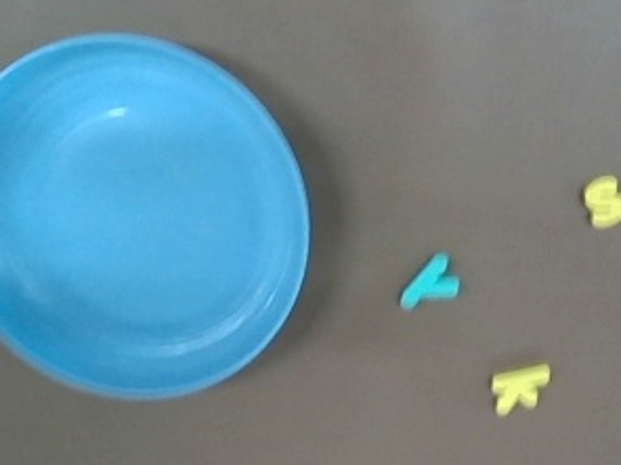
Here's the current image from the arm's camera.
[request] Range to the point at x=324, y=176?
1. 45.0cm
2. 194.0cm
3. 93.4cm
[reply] 1. 45.0cm
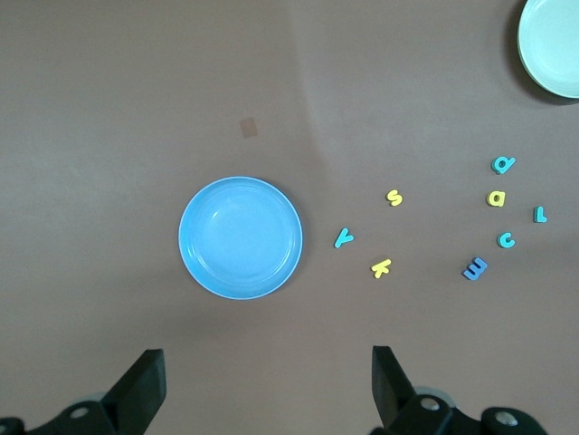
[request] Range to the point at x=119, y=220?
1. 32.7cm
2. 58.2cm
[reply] 2. 58.2cm
